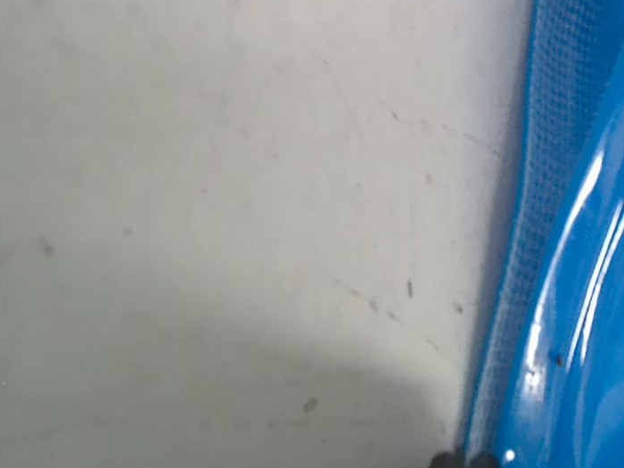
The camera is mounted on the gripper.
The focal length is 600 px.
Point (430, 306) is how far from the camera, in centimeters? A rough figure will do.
It's about 10 centimeters away.
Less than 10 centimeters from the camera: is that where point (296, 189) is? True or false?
True.
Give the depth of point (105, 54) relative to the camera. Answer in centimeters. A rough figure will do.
About 7 centimeters.
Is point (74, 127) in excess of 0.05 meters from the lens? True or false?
True.
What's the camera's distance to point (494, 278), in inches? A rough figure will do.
4 inches, roughly.
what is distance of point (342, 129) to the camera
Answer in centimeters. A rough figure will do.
It's about 9 centimeters away.
